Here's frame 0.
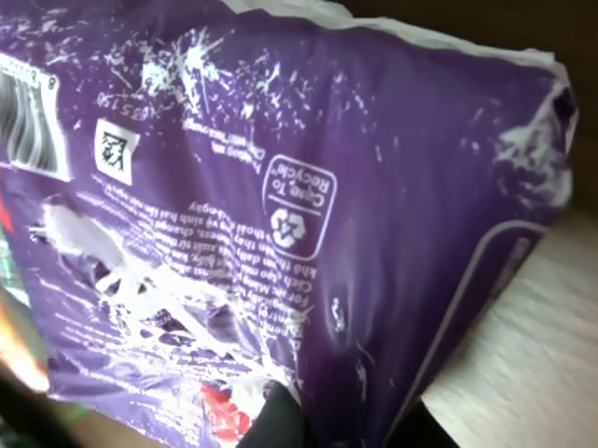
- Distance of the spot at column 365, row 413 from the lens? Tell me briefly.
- 0.060 meters, roughly.
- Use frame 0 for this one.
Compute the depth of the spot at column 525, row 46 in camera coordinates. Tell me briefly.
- Approximately 0.080 meters.
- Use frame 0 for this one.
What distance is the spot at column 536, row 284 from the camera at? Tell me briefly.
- Estimated at 0.097 meters.
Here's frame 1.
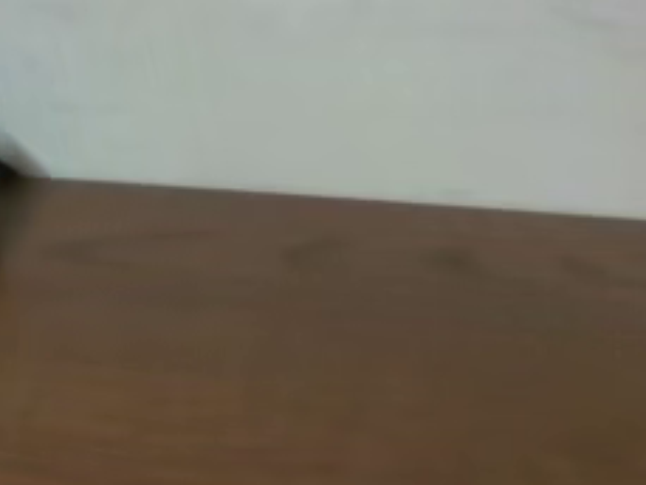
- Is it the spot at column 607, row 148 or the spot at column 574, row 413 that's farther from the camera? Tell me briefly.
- The spot at column 607, row 148 is further away.
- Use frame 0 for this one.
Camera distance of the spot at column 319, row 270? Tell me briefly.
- It's about 0.073 meters away.
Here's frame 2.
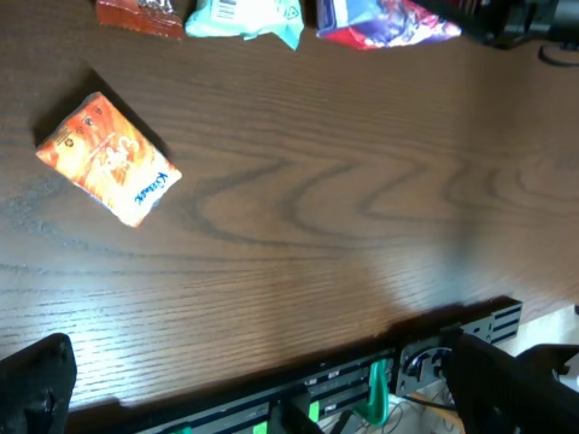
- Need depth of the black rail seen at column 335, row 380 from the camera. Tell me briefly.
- The black rail seen at column 335, row 380 sits about 0.421 meters away.
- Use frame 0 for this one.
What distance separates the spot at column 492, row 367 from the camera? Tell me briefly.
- Estimated at 0.113 meters.
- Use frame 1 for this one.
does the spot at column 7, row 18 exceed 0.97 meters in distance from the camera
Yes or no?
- No.
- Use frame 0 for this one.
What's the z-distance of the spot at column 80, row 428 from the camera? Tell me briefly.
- Looks like 0.394 meters.
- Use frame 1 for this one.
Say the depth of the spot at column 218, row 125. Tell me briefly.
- It's about 0.583 meters away.
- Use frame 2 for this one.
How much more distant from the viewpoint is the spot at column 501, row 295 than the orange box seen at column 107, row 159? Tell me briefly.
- Roughly 0.415 meters farther from the camera.
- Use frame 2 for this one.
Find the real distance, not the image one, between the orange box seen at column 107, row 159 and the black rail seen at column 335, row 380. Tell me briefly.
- The distance is about 0.325 meters.
